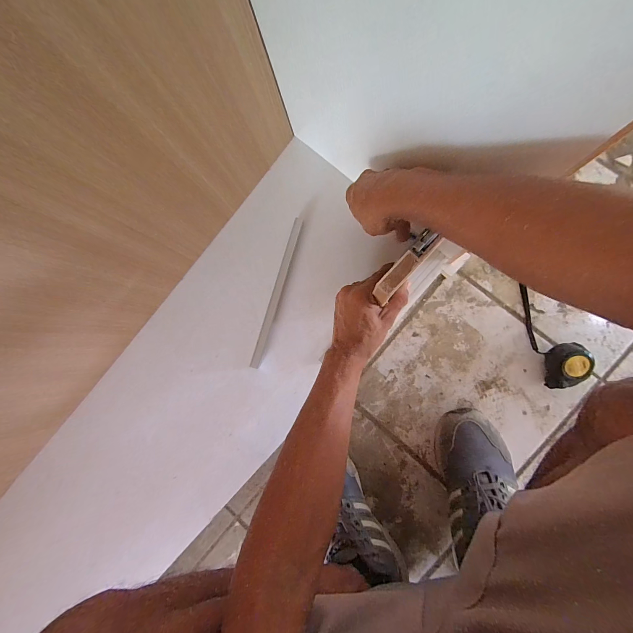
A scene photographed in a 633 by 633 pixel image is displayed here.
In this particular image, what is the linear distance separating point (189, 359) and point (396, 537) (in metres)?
0.468

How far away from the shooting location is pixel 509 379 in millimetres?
482

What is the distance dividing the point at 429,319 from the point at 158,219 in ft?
1.468

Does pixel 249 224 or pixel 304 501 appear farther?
pixel 249 224

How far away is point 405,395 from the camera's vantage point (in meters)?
0.504

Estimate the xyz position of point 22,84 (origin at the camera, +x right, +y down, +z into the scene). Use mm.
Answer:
(-216, -171, 208)

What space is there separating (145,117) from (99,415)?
18.66 inches

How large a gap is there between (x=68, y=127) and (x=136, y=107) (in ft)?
0.204

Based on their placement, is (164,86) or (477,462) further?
(477,462)

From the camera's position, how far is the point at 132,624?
218 mm

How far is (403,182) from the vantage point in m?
0.258

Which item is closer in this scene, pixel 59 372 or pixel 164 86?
pixel 164 86

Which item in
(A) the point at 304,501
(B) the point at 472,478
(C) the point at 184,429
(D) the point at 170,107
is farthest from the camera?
(C) the point at 184,429

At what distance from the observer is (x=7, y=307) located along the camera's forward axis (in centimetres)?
28.4

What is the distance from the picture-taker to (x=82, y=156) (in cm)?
25.9

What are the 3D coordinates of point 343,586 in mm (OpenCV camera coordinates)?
(35, 346, 362)

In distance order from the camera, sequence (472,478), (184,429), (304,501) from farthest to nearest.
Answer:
(184,429) → (472,478) → (304,501)

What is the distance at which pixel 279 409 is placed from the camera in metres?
0.452

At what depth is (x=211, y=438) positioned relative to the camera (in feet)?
1.523

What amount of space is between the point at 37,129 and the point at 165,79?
0.119 metres

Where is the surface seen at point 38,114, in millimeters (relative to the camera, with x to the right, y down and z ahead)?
(-218, -159, 222)

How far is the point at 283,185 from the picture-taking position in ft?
1.520

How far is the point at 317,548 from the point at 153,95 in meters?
0.449
